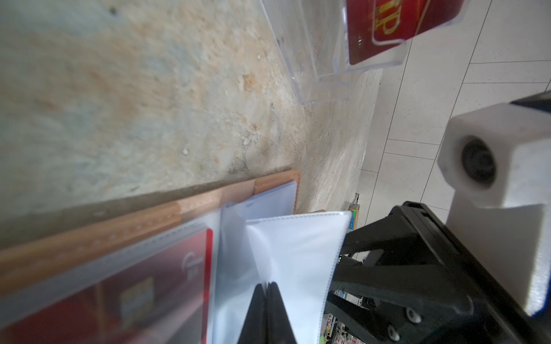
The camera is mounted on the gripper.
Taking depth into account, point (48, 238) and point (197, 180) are 4 cm apart.
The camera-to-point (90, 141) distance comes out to 4 cm.
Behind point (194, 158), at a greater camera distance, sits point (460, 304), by 2 cm.
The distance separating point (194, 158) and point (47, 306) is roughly 5 cm.
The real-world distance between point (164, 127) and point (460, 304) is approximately 14 cm.
